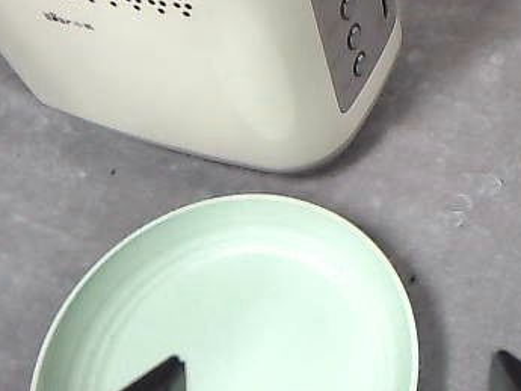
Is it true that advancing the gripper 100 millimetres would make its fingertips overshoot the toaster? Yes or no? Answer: No.
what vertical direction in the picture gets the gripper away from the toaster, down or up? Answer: Down.
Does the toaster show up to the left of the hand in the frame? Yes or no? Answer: Yes.
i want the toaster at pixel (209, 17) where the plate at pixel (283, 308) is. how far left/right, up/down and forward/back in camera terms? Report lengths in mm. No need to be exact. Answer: 28 millimetres to the right, 142 millimetres down, 71 millimetres forward.
